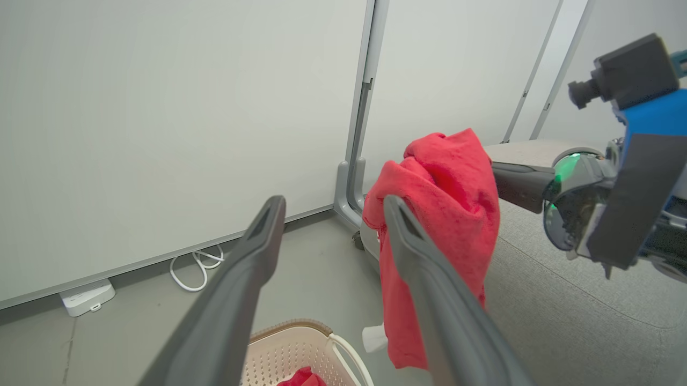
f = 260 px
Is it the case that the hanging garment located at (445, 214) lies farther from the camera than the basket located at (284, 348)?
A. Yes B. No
B.
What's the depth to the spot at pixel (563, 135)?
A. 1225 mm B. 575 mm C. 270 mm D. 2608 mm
A.
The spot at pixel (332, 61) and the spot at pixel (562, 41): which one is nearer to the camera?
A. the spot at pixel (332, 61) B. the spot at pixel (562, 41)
A.
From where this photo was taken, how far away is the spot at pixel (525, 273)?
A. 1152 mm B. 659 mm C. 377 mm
C.
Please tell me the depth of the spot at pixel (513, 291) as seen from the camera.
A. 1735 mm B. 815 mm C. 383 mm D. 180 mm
C.
